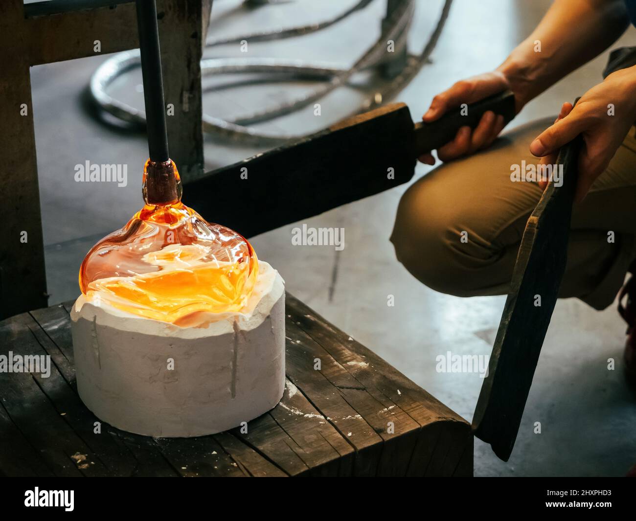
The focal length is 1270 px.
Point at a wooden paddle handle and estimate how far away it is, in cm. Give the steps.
Pixel: (460, 120)
Opposite edges: (415, 142), (513, 97)
Size in the image = sqrt((513 - 415)**2 + (142 - 97)**2) = 108 px
Real size ~ 13.0 cm
Depth = focal length * real size / size in the image = 1270 * 13.0 / 108 = 152.9 cm
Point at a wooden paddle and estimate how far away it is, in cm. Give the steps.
Pixel: (526, 310)
Opposite edges: (495, 453), (577, 99)
Size in the image = sqrt((577 - 495)**2 + (453 - 99)**2) = 363 px
Real size ~ 36.1 cm
Depth = focal length * real size / size in the image = 1270 * 36.1 / 363 = 126.3 cm
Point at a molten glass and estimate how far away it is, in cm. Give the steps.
Pixel: (170, 259)
Opposite edges: (91, 250), (258, 269)
Size in the image = sqrt((258 - 91)**2 + (269 - 250)**2) = 168 px
Real size ~ 16.2 cm
Depth = focal length * real size / size in the image = 1270 * 16.2 / 168 = 122.5 cm
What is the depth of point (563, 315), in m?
1.842
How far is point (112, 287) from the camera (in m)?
1.224
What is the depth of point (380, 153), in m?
1.484
